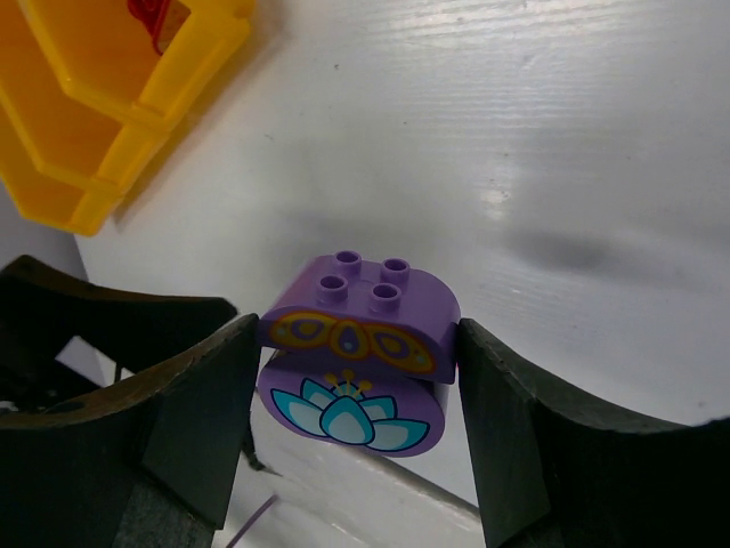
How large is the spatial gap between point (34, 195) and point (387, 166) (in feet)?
1.278

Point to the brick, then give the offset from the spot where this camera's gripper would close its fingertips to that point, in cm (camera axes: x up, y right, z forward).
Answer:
(363,306), offset (0.8, 0.2, -1.4)

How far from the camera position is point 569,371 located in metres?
0.229

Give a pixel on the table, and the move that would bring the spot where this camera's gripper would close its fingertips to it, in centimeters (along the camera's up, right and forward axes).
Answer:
(570, 137), offset (7.6, 8.9, 4.0)

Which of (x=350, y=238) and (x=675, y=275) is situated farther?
(x=350, y=238)

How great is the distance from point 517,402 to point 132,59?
0.318 metres

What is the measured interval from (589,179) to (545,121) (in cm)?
3.1

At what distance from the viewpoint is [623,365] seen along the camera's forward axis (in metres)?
0.211

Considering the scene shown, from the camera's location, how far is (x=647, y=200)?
0.181 m

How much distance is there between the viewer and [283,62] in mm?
270

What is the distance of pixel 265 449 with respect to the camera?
1.538 feet

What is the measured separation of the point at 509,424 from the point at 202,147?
1.095ft

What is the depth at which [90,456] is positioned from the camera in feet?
0.197

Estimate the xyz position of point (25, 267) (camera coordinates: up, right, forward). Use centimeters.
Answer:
(0.2, -18.5, 23.5)

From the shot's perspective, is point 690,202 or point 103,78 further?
point 103,78

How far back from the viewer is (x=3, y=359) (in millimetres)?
212

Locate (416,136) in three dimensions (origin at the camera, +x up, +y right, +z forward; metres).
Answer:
(0.070, 0.023, 0.233)

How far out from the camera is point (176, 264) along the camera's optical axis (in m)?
0.447

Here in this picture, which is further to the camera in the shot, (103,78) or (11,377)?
(103,78)
